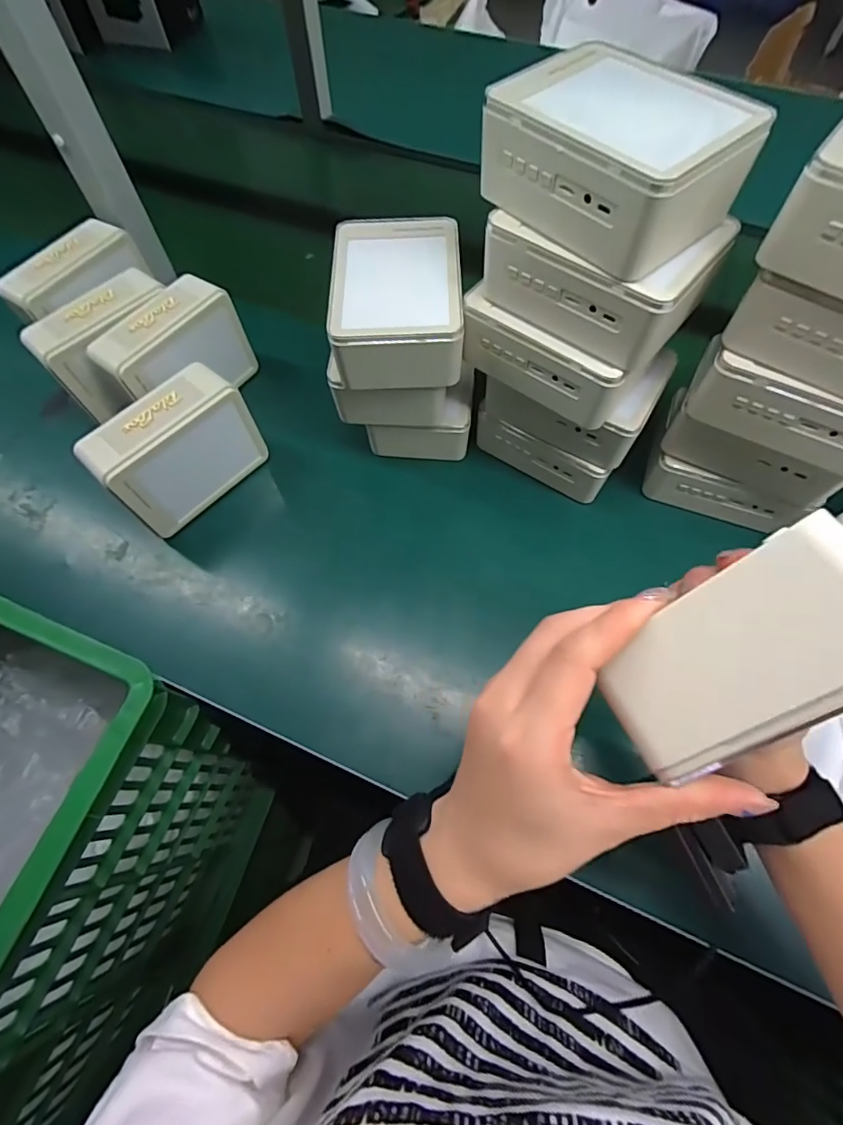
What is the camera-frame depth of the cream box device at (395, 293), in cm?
42.0
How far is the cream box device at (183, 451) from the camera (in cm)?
46.9
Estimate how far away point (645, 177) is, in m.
0.275
